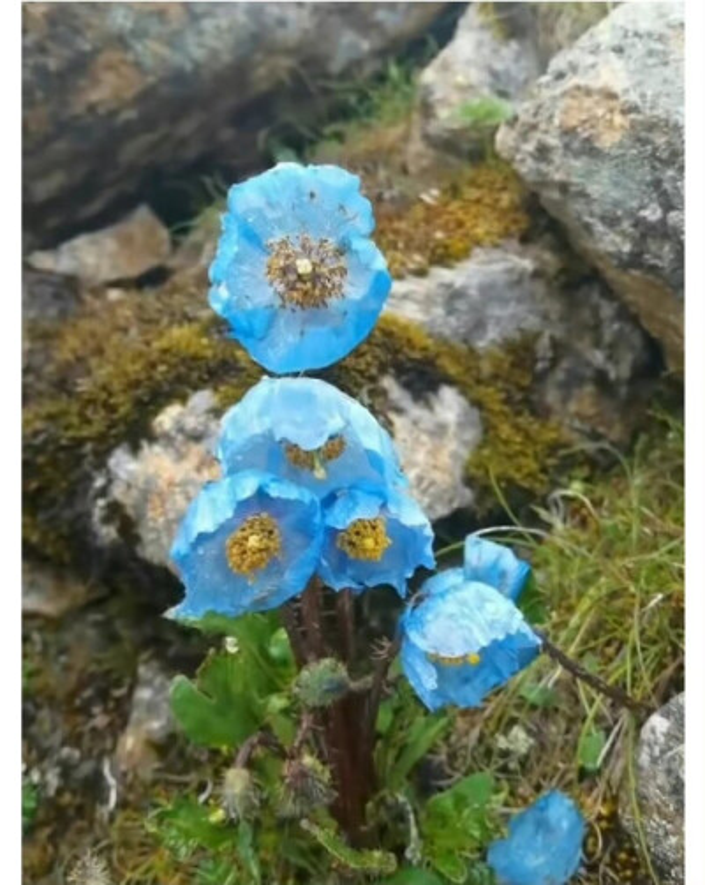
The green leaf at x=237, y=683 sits 841 mm from the camera.
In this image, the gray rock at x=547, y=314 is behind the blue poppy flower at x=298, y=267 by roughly 199 mm.
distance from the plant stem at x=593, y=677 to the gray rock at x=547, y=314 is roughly 189 mm
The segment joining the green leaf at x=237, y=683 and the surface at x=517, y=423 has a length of 191 mm.
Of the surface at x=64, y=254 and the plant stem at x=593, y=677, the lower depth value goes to the plant stem at x=593, y=677.
